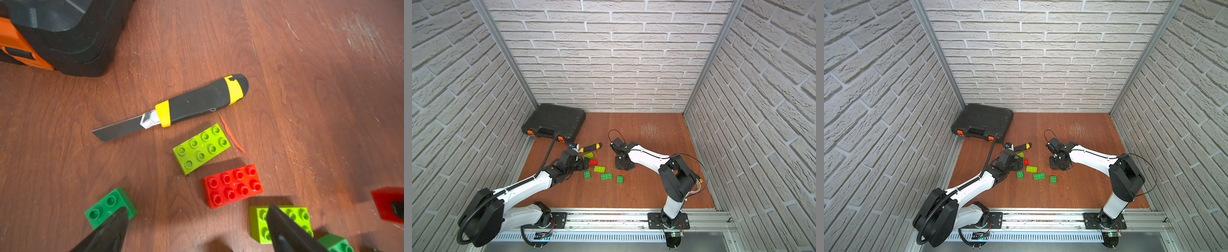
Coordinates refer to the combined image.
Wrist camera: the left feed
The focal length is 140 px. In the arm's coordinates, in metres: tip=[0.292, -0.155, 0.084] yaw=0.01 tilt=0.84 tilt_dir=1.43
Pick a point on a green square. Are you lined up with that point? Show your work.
Green square: at (102, 207)
Where the gripper would land if lowered vertically: (188, 200)
Offset right in the image ≈ -0.083 m
Offset up in the image ≈ -0.002 m
Image right, in the arm's axes = (cos(yaw), sin(yaw)) = (cos(0.01), sin(0.01)) = (1.000, 0.010)
Image up, in the arm's axes = (-sin(yaw), cos(yaw)) = (-0.010, 1.000)
Move = offset right × image right + offset up × image up = -0.083 × (1.000, 0.010) + (-0.002) × (-0.010, 1.000) = (-0.083, -0.003) m
Goal = tip + move = (0.292, -0.155) + (-0.083, -0.003) = (0.209, -0.158) m
Length of the move = √((-0.083)² + (-0.003)²) = 0.083 m
Lined up (within 0.02 m)? 0.083 ≥ 0.02, so no
